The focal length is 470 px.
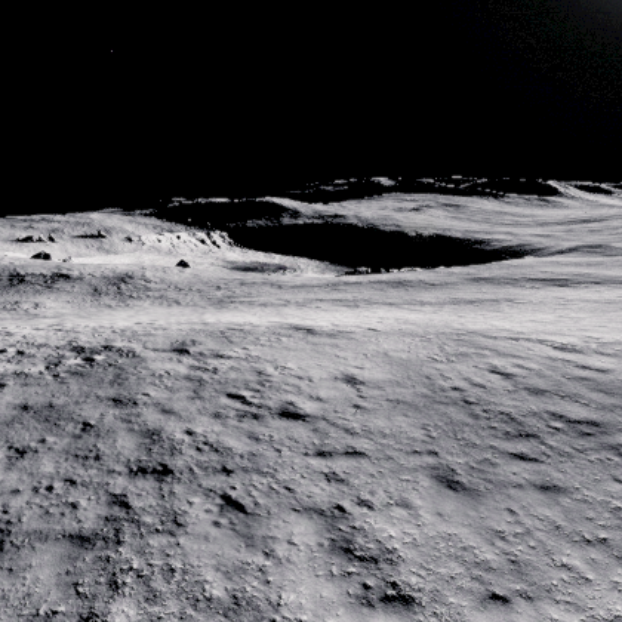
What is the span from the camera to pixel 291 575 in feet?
23.0

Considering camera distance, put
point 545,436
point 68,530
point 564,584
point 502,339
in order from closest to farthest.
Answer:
1. point 564,584
2. point 68,530
3. point 545,436
4. point 502,339

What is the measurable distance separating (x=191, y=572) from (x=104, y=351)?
1447 centimetres

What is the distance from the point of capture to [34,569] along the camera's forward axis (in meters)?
7.66

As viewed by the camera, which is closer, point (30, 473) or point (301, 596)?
point (301, 596)

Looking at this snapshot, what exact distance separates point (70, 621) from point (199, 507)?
2.65m

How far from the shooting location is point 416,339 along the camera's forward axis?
66.8 feet

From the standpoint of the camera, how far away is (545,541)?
23.6 ft

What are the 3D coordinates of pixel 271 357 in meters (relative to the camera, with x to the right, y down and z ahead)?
(-1.41, 1.81, 18.10)

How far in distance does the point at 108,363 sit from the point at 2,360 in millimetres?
4397

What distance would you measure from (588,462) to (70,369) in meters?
16.5

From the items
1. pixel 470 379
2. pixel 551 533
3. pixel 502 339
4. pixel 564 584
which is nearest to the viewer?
pixel 564 584

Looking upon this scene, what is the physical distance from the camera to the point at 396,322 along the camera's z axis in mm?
27146

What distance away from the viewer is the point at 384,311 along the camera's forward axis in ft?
114

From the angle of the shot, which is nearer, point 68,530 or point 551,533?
point 551,533

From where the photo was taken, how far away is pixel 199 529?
8.26 metres

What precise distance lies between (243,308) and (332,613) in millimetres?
35079

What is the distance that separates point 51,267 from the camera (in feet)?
258

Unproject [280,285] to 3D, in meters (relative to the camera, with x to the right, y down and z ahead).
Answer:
(-3.53, -3.09, 59.97)

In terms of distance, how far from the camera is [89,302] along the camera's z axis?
5394 cm

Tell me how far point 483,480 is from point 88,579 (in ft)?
22.9

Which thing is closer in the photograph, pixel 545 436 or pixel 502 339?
pixel 545 436

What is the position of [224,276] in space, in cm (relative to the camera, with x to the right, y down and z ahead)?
(-1281, -509, 7363)
